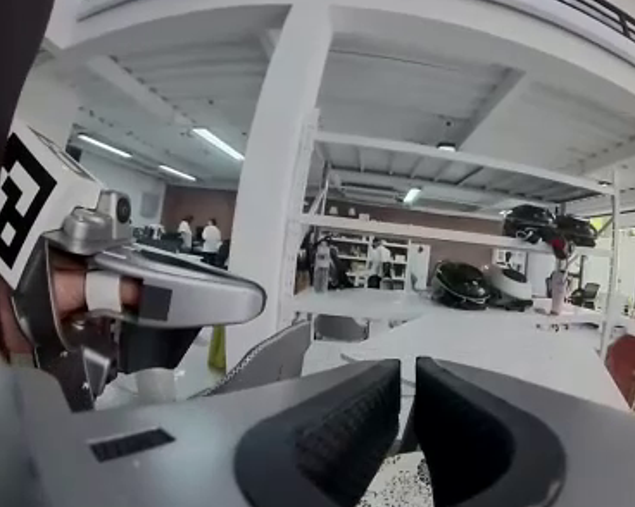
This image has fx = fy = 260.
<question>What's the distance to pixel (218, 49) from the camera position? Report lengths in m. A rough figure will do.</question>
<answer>2.07 meters</answer>
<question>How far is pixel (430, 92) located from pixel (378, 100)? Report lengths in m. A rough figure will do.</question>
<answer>0.58 meters</answer>
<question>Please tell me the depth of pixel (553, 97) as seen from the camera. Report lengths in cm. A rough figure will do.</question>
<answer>145 centimeters</answer>
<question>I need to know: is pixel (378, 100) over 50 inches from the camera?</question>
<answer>Yes</answer>
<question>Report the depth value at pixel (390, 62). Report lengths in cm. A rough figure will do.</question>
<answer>182 centimeters</answer>
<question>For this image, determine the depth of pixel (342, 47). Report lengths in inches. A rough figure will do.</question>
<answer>71 inches</answer>
